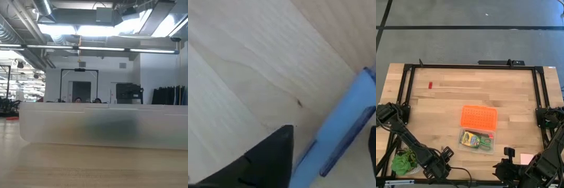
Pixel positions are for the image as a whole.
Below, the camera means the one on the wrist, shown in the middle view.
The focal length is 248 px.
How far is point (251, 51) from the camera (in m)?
0.108
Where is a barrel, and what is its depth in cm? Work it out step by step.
Location: (330, 146)
Edge pixels: (315, 136), (340, 155)
Size in pixels = √((340 − 315)² + (155 − 136)²) = 31 px
Physical size ≈ 1.4 cm
Depth = focal length × physical size / size in pixels = 248 × 1.4 / 31 = 11.2 cm
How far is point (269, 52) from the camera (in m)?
0.107
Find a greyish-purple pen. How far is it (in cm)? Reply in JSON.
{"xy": [358, 101], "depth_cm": 9.8}
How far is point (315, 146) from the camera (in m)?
0.106
